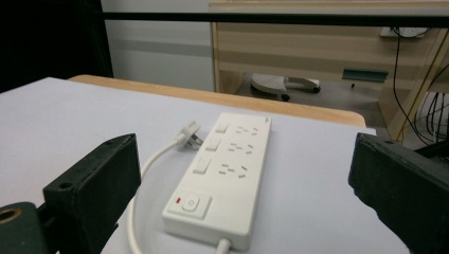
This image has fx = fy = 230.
grip width for the white power strip - 0.08 m
the white power strip depth - 0.22 m
